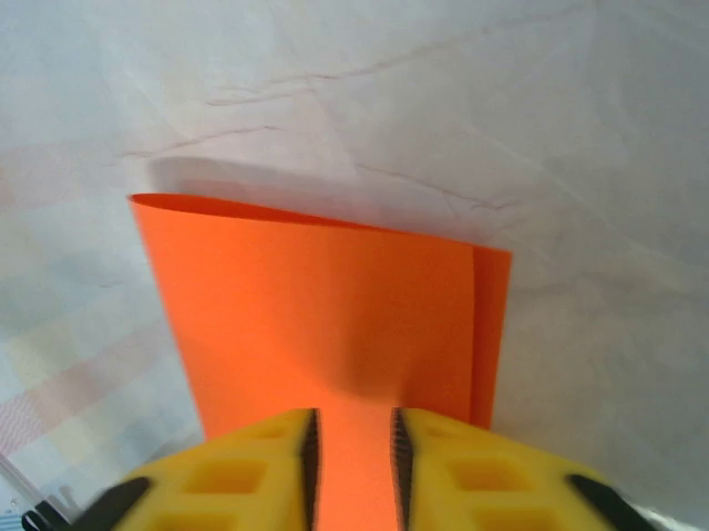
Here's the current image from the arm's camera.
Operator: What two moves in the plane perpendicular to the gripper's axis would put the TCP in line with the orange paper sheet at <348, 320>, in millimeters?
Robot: left by 2; up by 21
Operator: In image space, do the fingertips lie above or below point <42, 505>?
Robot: above
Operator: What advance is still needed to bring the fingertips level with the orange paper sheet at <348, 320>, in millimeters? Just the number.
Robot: 11
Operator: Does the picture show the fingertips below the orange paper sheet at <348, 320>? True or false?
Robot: true
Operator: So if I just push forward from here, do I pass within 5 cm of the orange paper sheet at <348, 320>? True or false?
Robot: true
